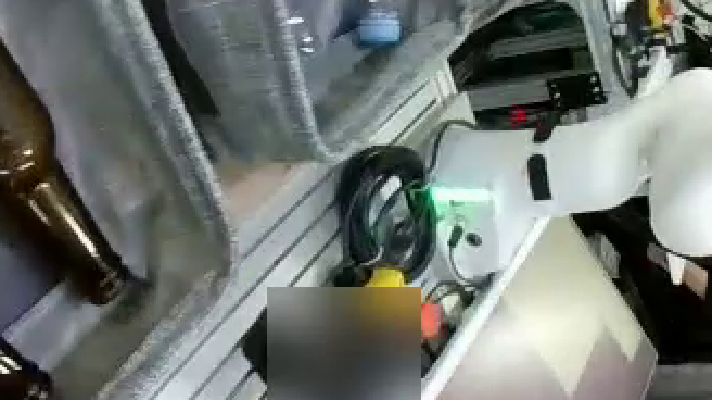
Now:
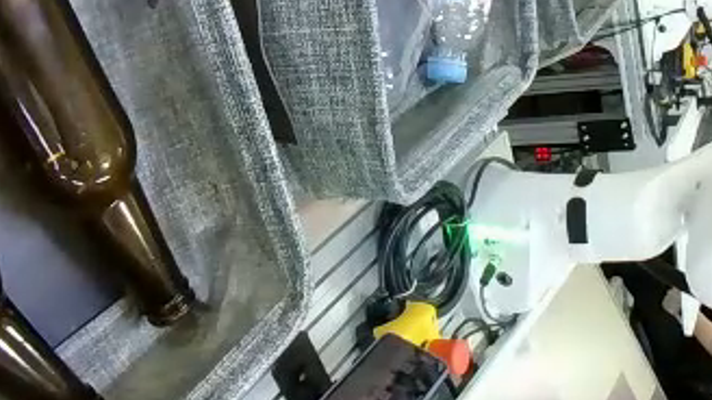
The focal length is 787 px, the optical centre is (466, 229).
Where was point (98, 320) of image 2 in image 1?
[42, 303]
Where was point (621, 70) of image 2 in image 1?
[586, 25]
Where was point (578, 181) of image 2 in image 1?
[536, 137]
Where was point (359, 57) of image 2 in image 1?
[267, 24]
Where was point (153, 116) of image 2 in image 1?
[75, 103]
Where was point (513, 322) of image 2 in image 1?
[488, 282]
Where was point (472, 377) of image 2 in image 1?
[449, 338]
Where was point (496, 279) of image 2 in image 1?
[464, 240]
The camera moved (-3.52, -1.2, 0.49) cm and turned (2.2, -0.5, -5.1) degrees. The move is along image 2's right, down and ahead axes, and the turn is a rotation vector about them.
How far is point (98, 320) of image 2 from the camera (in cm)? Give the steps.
Same point in image 1: (42, 303)
Lens distortion: too large to triangulate
Estimated depth ~ 34.3 cm
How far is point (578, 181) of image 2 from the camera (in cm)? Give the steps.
Same point in image 1: (536, 137)
Lens distortion: small
Corrected for the turn = (536, 137) rotated by (-2.2, 0.5, 5.1) degrees = (549, 174)
Parallax in x = 549 - 578 = -29 px
Pixels from centre = 549 - 466 = 83 px
Depth = (focal length * move right - pixels from centre * move ahead) / parallax = (787 * (-3.52) - 83 * 0.49) / (-29) = (-2770.24 - 40.67) / (-29) = -2810.91 / (-29) = 96.9 cm
